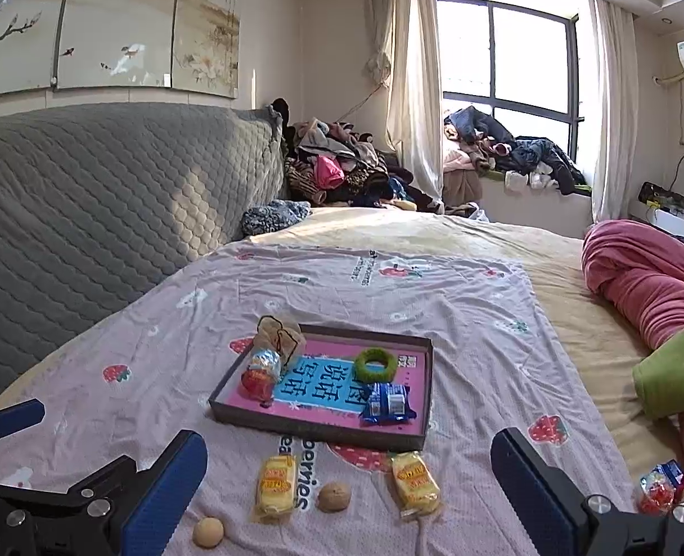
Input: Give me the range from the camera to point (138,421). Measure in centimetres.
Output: Looks like 41.3 cm.
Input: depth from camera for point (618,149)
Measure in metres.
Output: 2.041 m.
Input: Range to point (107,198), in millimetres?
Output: It's about 776 mm away.
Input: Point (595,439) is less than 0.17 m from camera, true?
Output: no
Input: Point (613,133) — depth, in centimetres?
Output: 198.9 cm, roughly.
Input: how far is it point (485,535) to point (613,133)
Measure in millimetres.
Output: My estimate is 3080 mm.
